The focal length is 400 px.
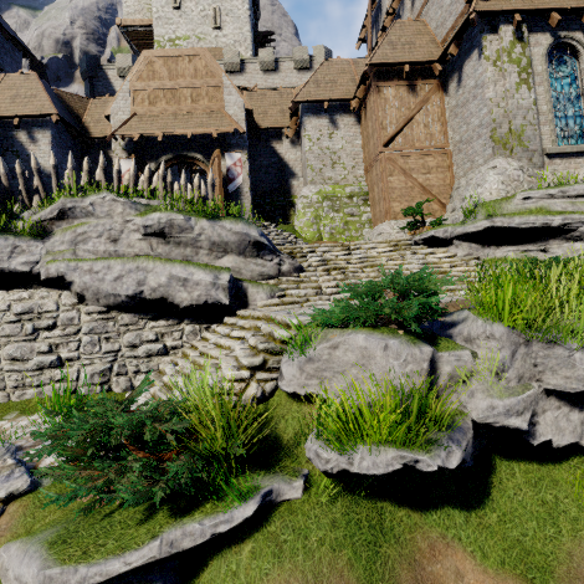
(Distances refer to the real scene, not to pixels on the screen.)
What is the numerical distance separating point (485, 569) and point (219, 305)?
7.75 m

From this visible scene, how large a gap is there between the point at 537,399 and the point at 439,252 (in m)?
8.56

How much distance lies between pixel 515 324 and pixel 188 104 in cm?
1837

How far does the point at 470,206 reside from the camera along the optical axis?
12876 millimetres

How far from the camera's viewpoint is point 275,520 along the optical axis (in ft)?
15.7

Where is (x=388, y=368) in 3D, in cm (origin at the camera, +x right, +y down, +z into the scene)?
(117, 90, 488)

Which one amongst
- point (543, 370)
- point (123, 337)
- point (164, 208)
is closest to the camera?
point (543, 370)

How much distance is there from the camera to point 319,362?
5.68m

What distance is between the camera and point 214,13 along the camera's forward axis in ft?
125

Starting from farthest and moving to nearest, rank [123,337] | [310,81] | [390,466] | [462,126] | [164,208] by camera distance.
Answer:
[310,81] → [462,126] → [164,208] → [123,337] → [390,466]

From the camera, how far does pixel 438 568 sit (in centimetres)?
489

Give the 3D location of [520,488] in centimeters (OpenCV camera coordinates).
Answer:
(312, 266, 562)

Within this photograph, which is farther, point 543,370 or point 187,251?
point 187,251

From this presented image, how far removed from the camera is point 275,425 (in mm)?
5946

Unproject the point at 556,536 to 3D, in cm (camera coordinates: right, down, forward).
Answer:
(327, 298, 512)

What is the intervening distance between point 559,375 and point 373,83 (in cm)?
1456

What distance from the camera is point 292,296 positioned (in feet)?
38.0

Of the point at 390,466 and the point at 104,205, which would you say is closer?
the point at 390,466

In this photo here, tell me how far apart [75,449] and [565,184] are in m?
14.1

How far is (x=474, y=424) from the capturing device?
18.5 ft

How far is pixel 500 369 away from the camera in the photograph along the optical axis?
5.31 metres

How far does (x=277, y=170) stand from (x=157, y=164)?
6541 mm

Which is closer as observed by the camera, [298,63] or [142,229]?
[142,229]
